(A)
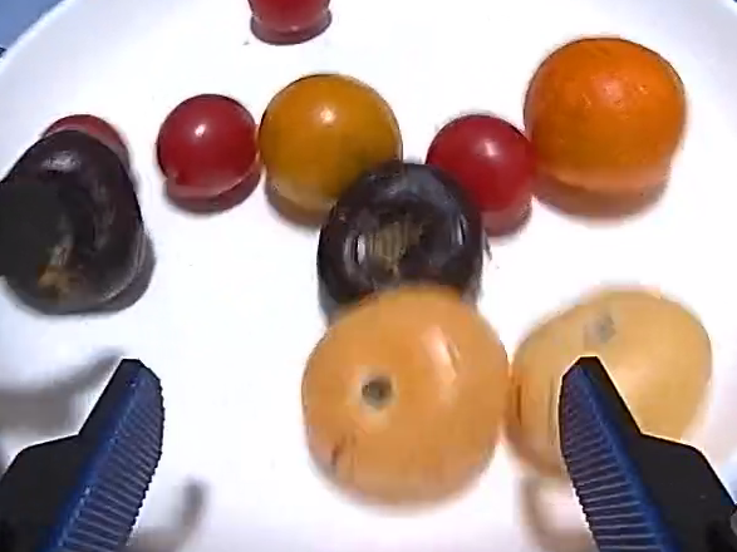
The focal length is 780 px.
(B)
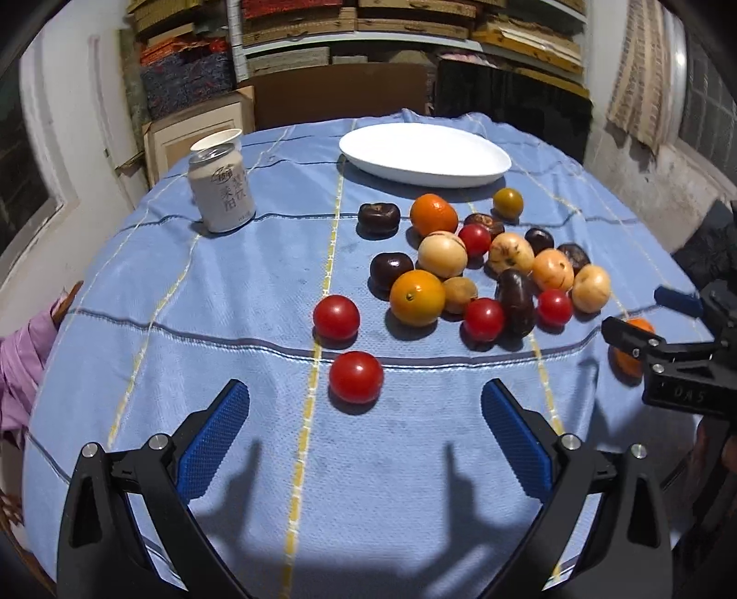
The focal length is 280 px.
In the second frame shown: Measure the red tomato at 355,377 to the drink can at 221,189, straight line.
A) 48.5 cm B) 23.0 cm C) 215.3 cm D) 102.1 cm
B) 23.0 cm
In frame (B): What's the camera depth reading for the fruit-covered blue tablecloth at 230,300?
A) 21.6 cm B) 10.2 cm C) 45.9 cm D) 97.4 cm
A) 21.6 cm
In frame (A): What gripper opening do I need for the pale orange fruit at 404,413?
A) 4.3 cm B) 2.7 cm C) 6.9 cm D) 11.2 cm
A) 4.3 cm
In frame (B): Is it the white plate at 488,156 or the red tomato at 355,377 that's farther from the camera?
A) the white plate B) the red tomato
A) the white plate
